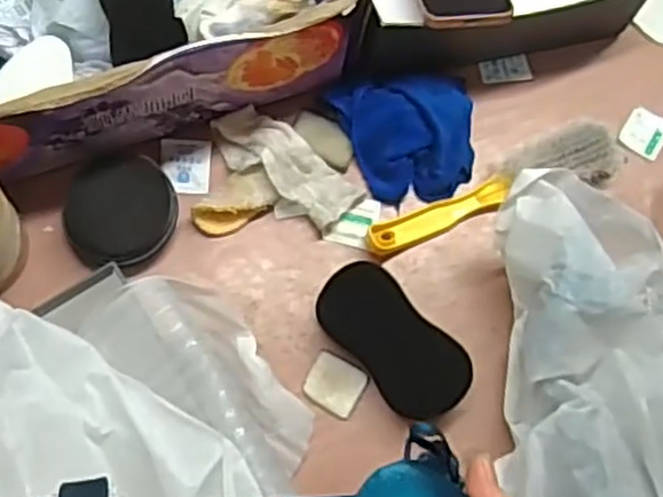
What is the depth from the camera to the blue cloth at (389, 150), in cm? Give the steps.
Edge pixels: (325, 104), (473, 105)
Physical size parallel to the image plane: about 12.8 cm
Apparent size = sqrt((473 - 325)^2 + (105 - 104)^2) = 148 px
Focal length: about 790 px
Depth = focal length * physical size / apparent size = 790 * 12.8 / 148 = 68.3 cm
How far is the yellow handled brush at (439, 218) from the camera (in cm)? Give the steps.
Edge pixels: (367, 233), (615, 143)
Physical size parallel to the image plane: about 22.0 cm
Apparent size = sqrt((615 - 367)^2 + (233 - 143)^2) = 264 px
Depth = focal length * physical size / apparent size = 790 * 22.0 / 264 = 65.8 cm
